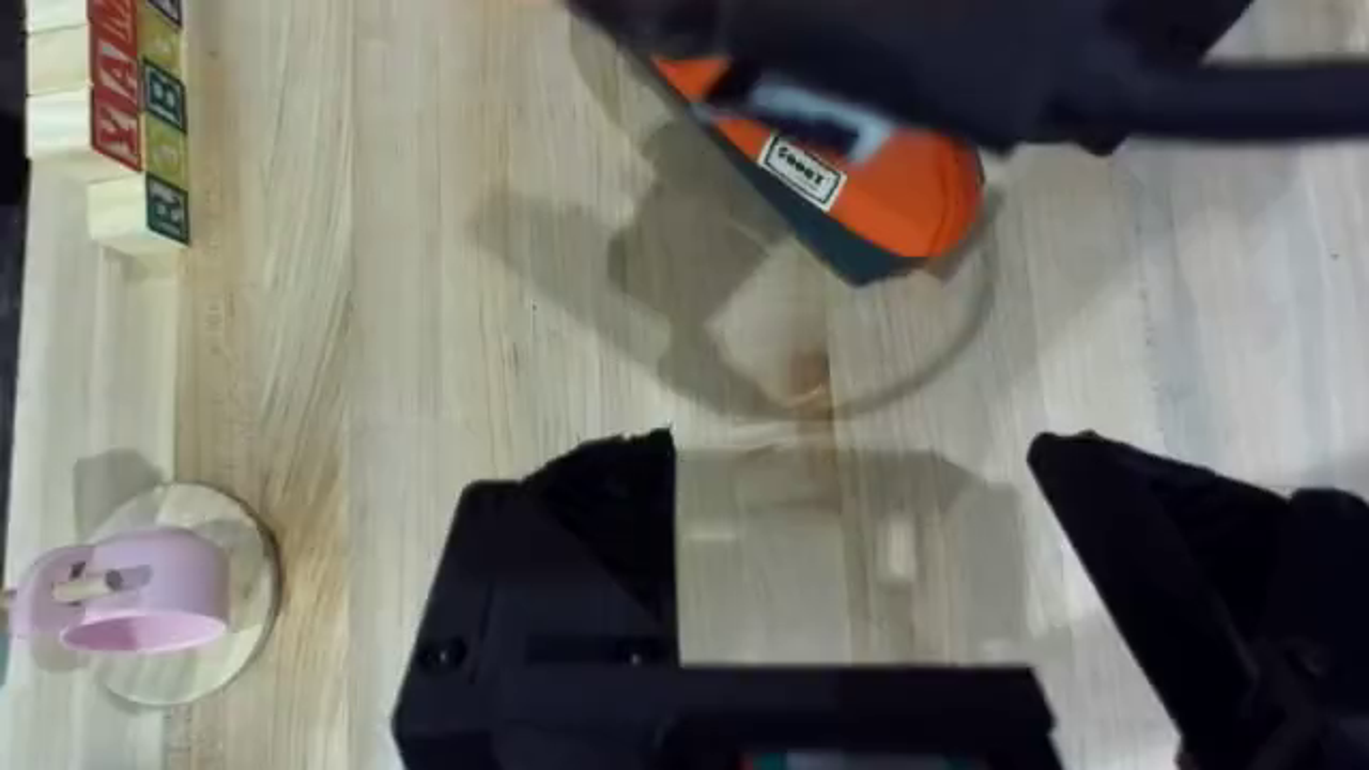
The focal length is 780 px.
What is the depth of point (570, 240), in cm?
37.4
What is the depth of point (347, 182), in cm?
39.1
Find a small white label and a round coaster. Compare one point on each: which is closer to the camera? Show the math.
Small white label: at (805, 172), depth ≈ 32.0 cm
Round coaster: at (155, 681), depth ≈ 35.8 cm
Compare the depths: 32.0 < 35.8
Closer: small white label
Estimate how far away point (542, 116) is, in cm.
38.4
